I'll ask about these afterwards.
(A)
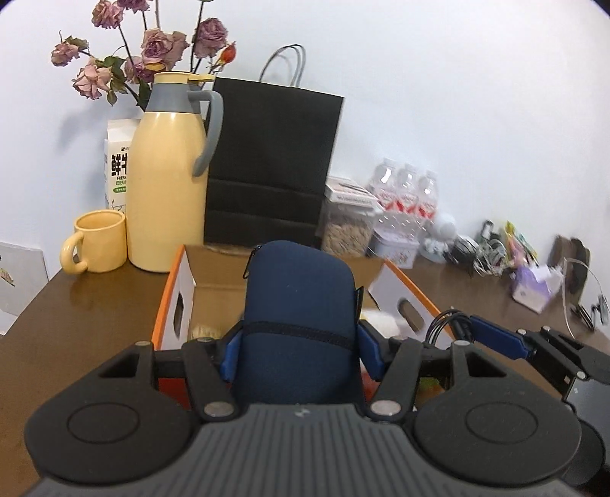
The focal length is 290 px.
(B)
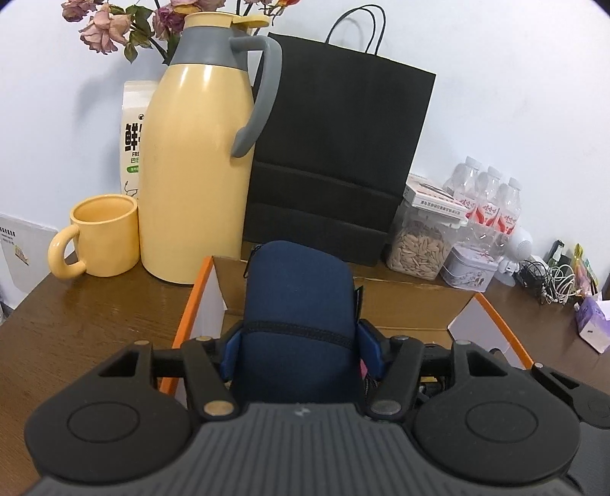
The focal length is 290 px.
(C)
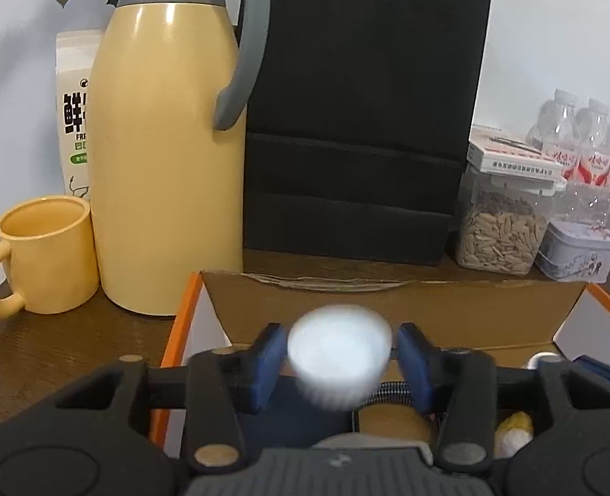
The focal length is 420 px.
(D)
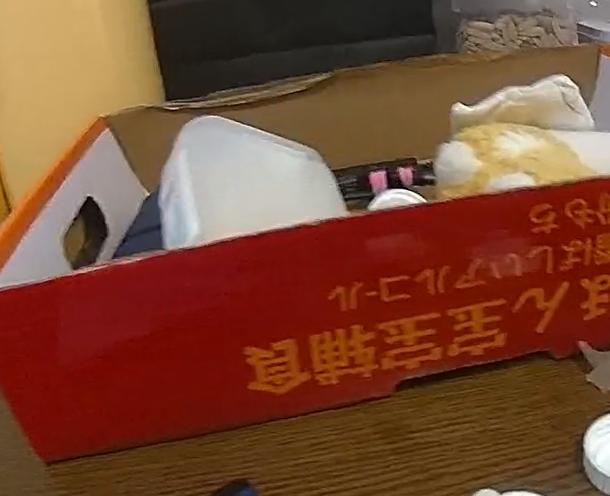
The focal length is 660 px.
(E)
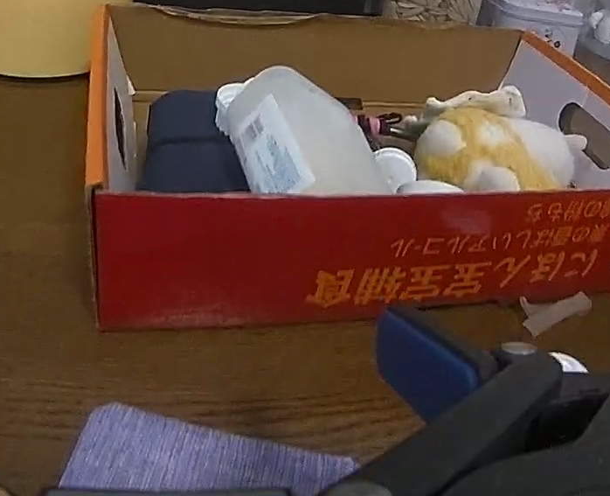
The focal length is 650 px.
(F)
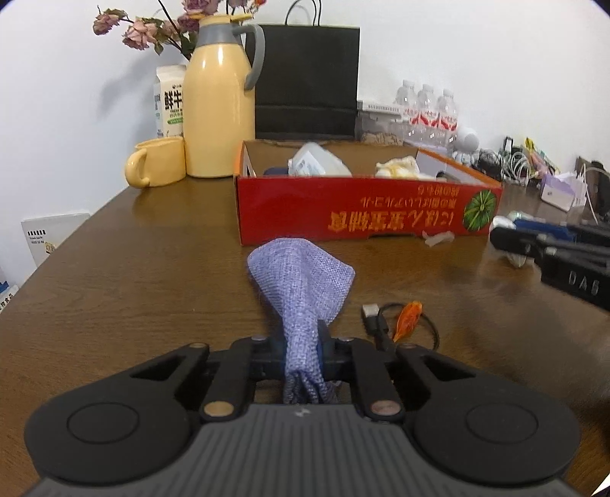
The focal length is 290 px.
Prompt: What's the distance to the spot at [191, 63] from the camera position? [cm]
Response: 39 centimeters

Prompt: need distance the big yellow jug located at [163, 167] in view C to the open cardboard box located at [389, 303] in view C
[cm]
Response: 19 centimeters

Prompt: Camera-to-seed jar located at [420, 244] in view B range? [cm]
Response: 44 centimeters

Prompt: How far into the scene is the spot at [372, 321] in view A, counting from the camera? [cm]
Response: 33 centimeters

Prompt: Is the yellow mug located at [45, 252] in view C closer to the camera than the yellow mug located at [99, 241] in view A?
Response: yep

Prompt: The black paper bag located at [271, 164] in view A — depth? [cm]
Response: 52 centimeters

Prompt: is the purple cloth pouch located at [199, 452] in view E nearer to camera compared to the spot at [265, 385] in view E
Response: yep

